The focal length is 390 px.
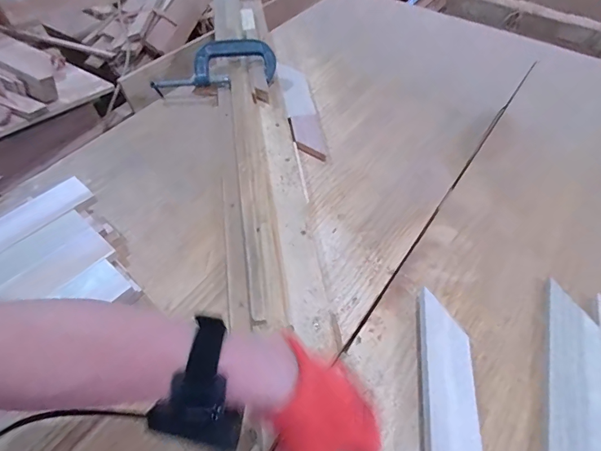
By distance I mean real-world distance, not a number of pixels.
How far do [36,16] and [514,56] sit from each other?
1.477 meters

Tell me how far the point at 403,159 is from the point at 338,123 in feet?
0.533

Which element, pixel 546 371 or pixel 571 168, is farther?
pixel 571 168

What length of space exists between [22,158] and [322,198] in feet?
2.804

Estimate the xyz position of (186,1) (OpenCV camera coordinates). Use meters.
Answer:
(-0.427, -0.840, 1.463)

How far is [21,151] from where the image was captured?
103.5 cm

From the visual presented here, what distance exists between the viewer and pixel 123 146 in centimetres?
74.9

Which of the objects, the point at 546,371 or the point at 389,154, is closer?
the point at 546,371

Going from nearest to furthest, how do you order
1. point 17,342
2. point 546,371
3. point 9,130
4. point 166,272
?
point 17,342
point 546,371
point 166,272
point 9,130

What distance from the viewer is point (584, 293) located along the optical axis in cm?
55.5

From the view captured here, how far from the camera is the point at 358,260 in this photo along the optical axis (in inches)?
23.39

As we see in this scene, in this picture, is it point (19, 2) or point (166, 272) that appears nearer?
point (166, 272)

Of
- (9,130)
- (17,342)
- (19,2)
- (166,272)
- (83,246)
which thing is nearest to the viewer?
(17,342)

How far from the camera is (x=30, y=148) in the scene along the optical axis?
1.041m

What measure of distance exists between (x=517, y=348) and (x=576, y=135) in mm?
502

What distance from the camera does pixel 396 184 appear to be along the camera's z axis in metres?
0.694

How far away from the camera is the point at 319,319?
1.671 ft

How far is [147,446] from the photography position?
430mm

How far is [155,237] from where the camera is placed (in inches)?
24.59

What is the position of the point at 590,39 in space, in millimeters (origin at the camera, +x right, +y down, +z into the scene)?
(1027, -660, 1379)

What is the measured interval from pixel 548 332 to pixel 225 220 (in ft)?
1.578

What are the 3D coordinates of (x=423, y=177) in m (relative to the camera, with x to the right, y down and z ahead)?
(0.224, -0.087, 0.707)

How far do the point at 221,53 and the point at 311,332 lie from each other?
2.213 feet
